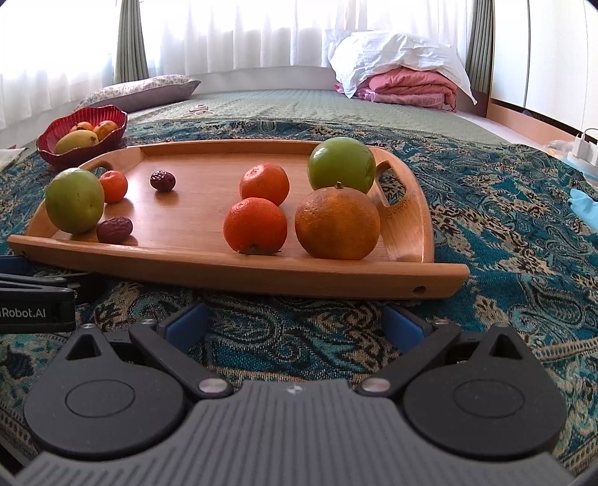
distance from camera to the spot at pixel (173, 279)?
Answer:
About 156 mm
Give me the depth of the spot at pixel (171, 239).
Answer:
About 197 mm
whether the spot at pixel (160, 201) is farther from the viewer than the spot at pixel (491, 91)
Answer:
No
is the spot at pixel (245, 83) further away than 2200 mm from cam
Answer:
No
distance camera the spot at pixel (78, 268)
Answer:
About 161 mm
For this image, determine the depth of the spot at pixel (419, 57).
Answer:
About 1074 mm
Kindly provide the distance between the spot at pixel (173, 279) and the spot at pixel (160, 201).
Answer:
About 124 mm
